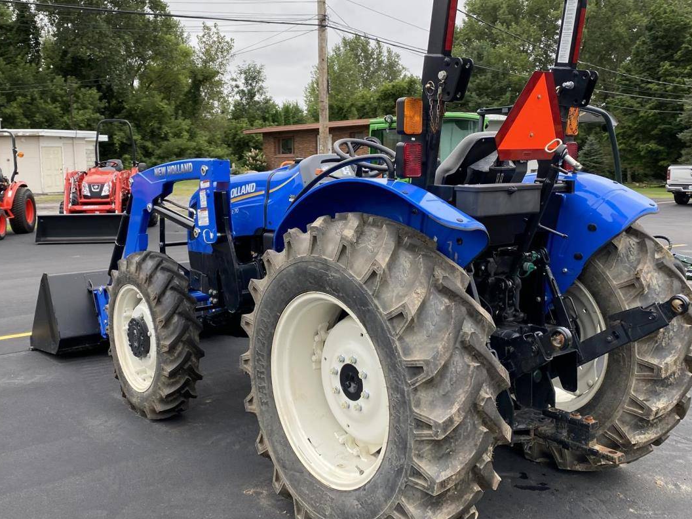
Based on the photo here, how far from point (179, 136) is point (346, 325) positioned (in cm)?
4279

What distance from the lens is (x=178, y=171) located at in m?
4.32

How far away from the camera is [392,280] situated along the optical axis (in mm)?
2503

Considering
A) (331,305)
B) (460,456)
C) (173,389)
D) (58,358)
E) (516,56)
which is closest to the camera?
(460,456)

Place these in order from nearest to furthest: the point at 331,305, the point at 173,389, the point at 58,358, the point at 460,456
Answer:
the point at 460,456, the point at 331,305, the point at 173,389, the point at 58,358

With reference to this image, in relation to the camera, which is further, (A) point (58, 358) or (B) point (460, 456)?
(A) point (58, 358)

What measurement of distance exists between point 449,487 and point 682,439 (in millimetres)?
2430

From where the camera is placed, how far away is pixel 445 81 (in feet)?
8.33

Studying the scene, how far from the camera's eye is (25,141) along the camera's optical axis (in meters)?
29.6

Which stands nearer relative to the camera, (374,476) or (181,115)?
(374,476)

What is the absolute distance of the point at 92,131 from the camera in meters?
35.5

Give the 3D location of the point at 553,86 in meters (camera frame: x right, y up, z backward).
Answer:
(0.78, 0.66, -2.54)

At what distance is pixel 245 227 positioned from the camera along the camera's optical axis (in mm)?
4397

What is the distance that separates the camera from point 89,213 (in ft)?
47.5

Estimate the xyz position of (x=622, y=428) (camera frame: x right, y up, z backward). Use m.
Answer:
(1.32, -0.81, -3.28)

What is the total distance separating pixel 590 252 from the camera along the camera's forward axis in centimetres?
312

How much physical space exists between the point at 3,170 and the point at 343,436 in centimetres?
3020

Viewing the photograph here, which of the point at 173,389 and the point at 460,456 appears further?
the point at 173,389

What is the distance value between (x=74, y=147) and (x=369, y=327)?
32.5m

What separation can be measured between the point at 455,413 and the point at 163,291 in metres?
2.21

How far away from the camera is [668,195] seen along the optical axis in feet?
96.6

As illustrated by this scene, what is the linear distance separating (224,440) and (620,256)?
7.95 ft

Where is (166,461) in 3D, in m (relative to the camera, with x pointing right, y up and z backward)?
(-1.01, -1.12, -3.68)
